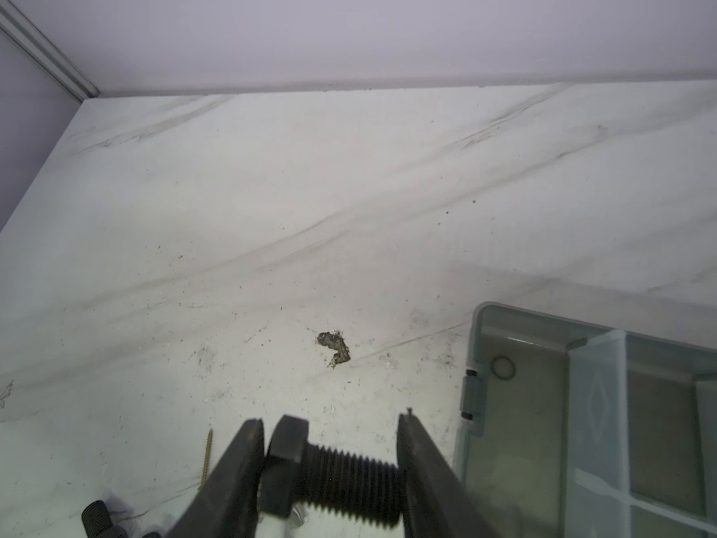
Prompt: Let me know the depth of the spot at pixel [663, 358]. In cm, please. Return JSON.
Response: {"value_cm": 19.6}

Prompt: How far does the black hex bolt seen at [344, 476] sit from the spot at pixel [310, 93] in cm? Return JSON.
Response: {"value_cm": 38.3}

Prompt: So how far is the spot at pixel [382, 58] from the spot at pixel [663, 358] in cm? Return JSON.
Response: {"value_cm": 35.0}

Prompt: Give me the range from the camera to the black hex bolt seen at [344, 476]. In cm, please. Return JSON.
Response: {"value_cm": 8.6}

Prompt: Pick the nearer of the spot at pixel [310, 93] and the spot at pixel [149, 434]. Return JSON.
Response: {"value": "spot at pixel [149, 434]"}

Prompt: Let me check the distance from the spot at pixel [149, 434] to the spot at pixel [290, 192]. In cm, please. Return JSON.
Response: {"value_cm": 24.8}

